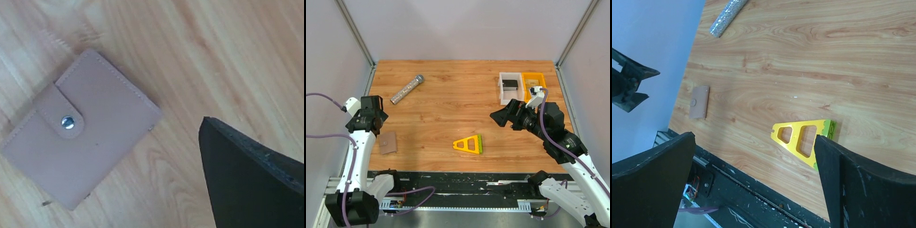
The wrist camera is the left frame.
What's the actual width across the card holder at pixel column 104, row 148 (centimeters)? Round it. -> 11 centimetres
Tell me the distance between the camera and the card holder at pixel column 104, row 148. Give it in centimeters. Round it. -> 30 centimetres
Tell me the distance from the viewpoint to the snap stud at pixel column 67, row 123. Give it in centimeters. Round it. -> 29 centimetres
